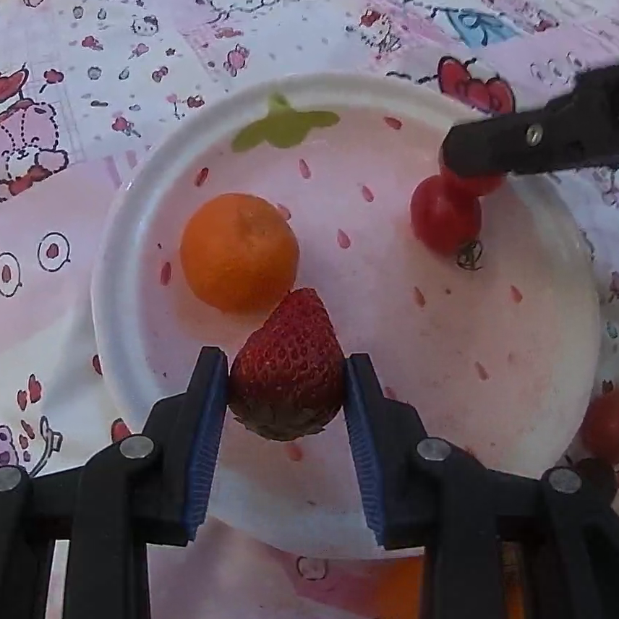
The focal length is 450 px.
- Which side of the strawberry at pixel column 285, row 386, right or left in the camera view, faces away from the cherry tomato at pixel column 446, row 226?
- left
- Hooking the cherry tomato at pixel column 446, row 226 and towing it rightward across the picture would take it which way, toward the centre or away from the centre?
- away from the centre
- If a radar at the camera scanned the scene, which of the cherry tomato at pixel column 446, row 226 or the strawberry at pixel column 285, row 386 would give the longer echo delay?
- the cherry tomato
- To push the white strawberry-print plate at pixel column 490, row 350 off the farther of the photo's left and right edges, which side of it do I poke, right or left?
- right
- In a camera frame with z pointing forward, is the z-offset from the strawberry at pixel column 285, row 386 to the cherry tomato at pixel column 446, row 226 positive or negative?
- positive
